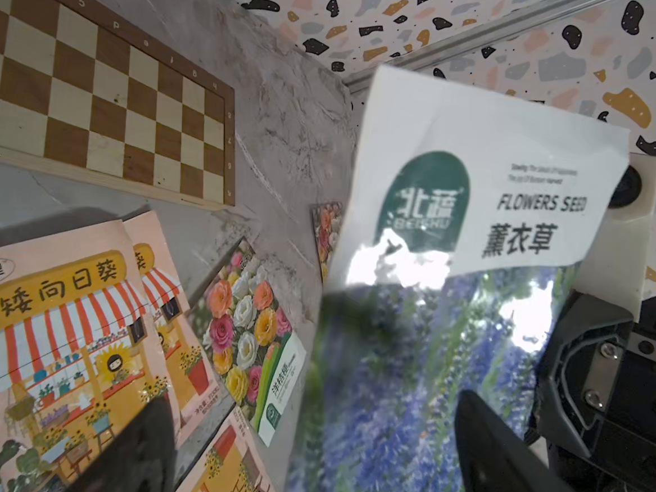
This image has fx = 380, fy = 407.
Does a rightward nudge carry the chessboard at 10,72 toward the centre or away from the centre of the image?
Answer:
Toward the centre.
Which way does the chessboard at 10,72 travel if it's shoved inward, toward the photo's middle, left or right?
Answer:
Right.
